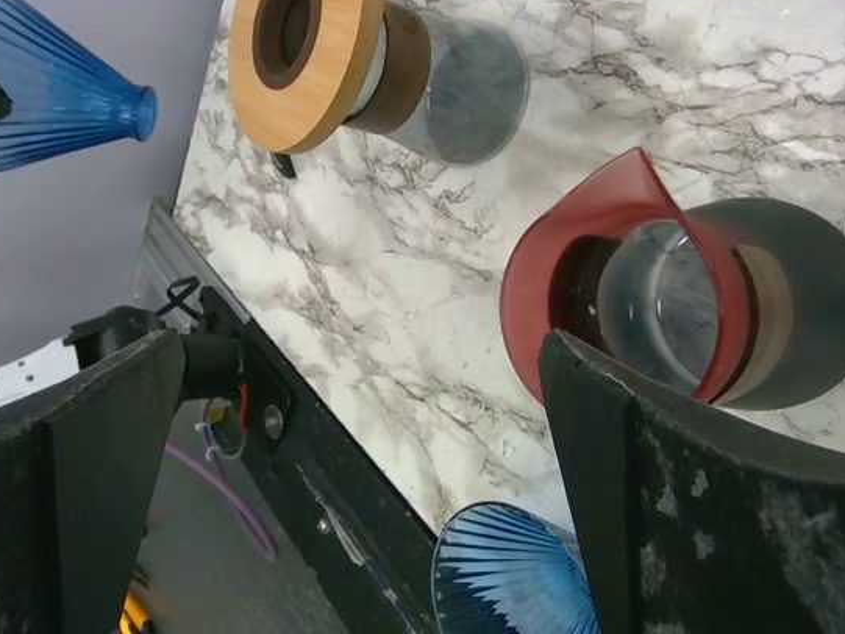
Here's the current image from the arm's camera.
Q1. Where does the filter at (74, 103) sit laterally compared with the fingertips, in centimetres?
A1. left by 15.2

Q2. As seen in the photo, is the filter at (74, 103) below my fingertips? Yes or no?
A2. no

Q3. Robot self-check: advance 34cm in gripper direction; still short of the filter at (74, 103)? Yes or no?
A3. no

